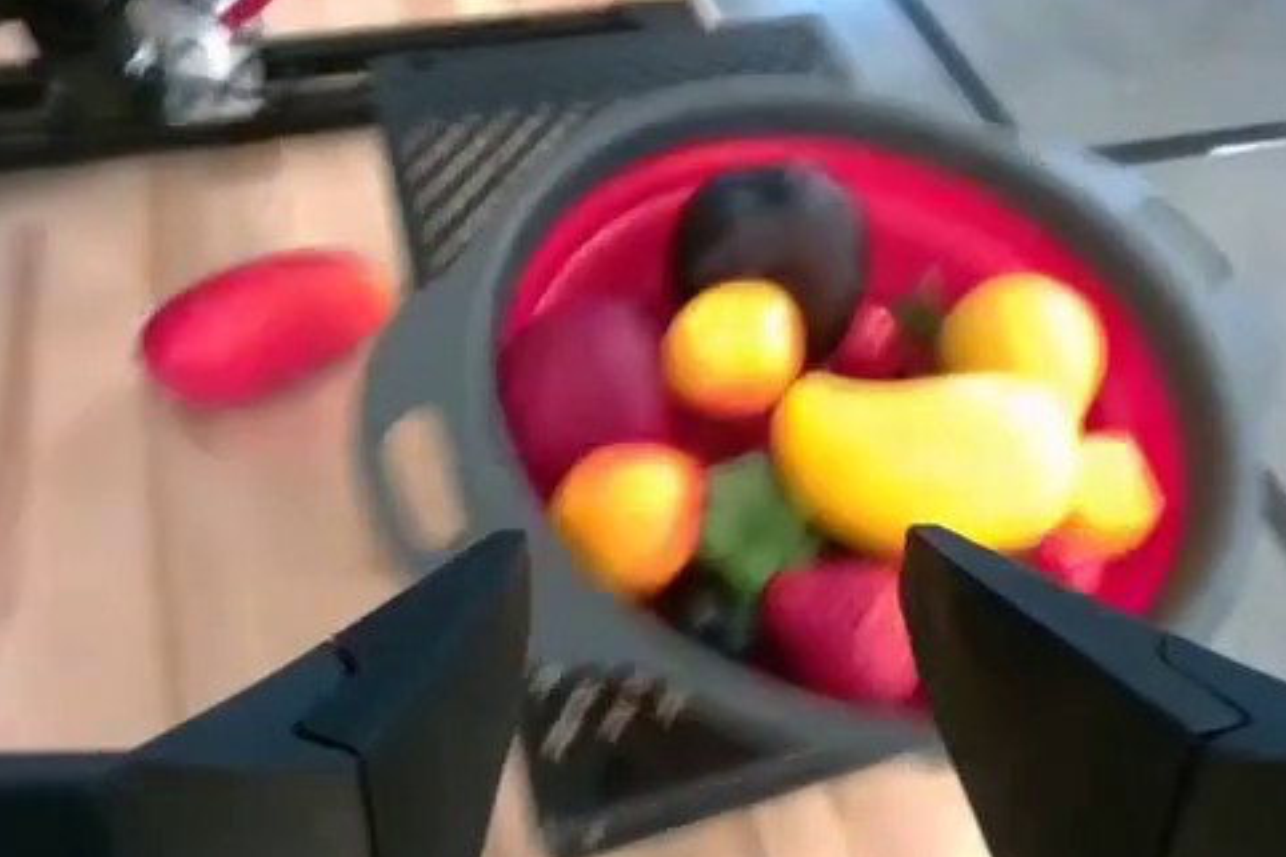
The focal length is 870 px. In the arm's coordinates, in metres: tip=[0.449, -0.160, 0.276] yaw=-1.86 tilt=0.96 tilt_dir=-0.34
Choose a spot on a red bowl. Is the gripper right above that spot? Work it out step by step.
Red bowl: pixel (937, 220)
Where the gripper would land: (654, 809)
Offset right in the picture ~ 0.087 m
Offset up in the picture ~ 0.167 m
Picture right, in the arm's axes = (cos(yaw), sin(yaw)) = (cos(-1.86), sin(-1.86)) = (-0.285, -0.958)
Picture up, in the arm's axes = (-sin(yaw), cos(yaw)) = (0.958, -0.285)
Move = offset right * picture right + offset up * picture up = 0.087 * (-0.285, -0.958) + 0.167 * (0.958, -0.285) = (0.135, -0.131) m
New position = tip + move = (0.449, -0.160) + (0.135, -0.131) = (0.584, -0.291) m
Length of the move = sqrt(0.135**2 + (-0.131)**2) = 0.188 m
Lined up (within 0.02 m)? 0.188 >= 0.02, so no
